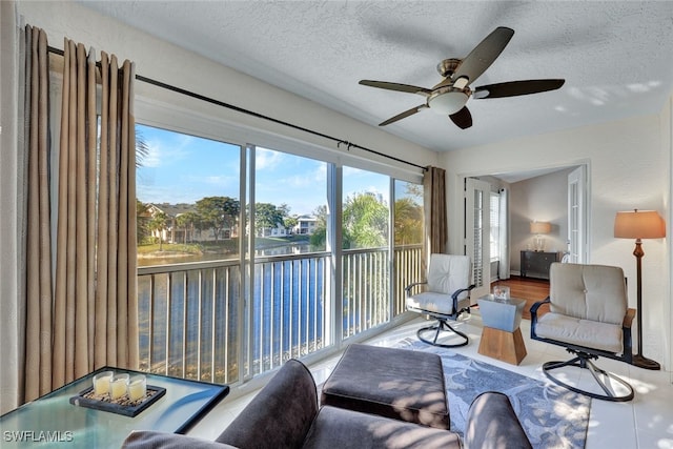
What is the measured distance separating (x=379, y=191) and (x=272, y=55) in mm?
2062

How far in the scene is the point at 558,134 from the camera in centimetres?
355

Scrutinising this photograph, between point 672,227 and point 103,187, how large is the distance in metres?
4.34

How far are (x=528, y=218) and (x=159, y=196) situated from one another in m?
7.70

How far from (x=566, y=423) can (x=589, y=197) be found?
2.52 m

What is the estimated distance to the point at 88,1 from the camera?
61.4 inches

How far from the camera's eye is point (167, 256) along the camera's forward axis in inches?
76.2

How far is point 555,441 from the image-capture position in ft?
6.01

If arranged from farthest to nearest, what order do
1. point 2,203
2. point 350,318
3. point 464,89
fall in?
point 350,318
point 464,89
point 2,203

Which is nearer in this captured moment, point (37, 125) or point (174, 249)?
point (37, 125)

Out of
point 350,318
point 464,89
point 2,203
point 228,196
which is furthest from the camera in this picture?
point 350,318

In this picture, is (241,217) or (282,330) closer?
(241,217)

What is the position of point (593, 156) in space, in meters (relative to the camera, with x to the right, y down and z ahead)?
(2.92, -0.78, 3.31)

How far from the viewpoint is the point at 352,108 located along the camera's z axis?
2941 mm

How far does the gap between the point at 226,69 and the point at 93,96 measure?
37.0 inches

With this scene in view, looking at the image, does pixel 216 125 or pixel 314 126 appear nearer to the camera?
pixel 216 125

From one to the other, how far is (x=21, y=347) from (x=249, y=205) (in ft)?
4.73

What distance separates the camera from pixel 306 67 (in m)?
2.19

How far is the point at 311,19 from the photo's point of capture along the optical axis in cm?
169

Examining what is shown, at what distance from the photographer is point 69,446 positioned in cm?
95

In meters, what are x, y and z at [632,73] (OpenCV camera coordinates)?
(2.26, -1.16, 2.22)

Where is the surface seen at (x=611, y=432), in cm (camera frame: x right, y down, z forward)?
(179, 136, 190)

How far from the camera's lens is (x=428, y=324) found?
13.1 feet
